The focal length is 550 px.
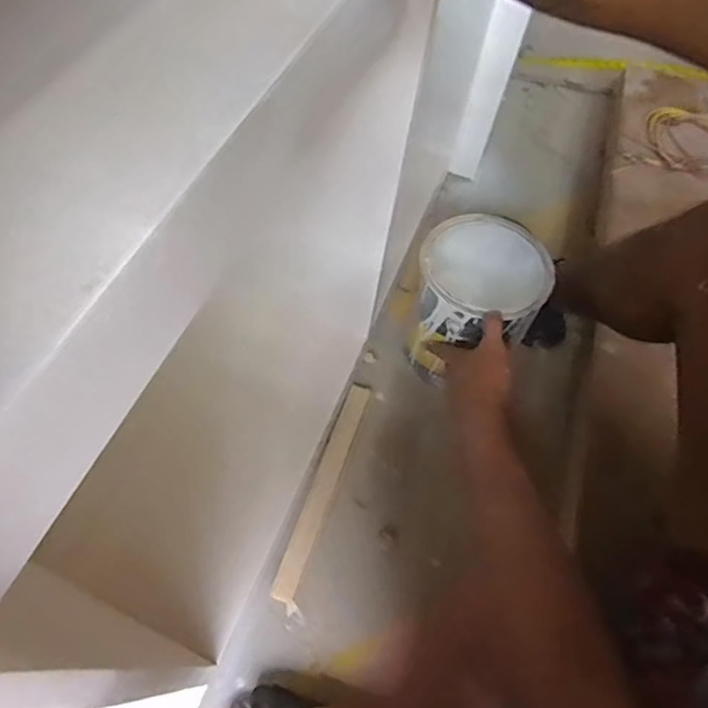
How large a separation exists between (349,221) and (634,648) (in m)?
0.496

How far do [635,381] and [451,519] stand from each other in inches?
11.93

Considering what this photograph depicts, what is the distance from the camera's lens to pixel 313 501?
2.379 feet

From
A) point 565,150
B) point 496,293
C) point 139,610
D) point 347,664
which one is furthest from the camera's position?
point 565,150

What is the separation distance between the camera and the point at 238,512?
2.187 feet

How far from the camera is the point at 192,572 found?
0.615 m

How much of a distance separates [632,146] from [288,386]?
0.755m

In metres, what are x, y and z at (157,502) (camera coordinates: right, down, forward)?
(-0.226, 0.169, 0.623)

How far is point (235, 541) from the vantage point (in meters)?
0.650

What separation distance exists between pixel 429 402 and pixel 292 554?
0.278 meters

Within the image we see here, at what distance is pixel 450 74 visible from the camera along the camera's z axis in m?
0.859

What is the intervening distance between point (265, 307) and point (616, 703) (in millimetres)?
546

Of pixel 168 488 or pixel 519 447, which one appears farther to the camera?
pixel 519 447

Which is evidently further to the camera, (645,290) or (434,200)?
(434,200)

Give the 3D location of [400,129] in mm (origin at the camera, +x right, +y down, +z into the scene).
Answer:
(41, -199, 474)

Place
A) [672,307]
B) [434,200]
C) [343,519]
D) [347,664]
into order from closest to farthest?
[672,307]
[347,664]
[343,519]
[434,200]

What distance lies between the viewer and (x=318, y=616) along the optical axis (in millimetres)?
670

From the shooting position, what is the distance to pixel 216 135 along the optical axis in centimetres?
20.1

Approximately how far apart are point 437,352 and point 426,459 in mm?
161

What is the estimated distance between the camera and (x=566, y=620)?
38.8 cm

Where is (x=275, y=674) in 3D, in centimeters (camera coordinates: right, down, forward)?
(-8.9, 35.5, 63.1)

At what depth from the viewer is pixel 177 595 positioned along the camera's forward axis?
60.3 centimetres

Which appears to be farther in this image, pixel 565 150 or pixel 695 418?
pixel 565 150
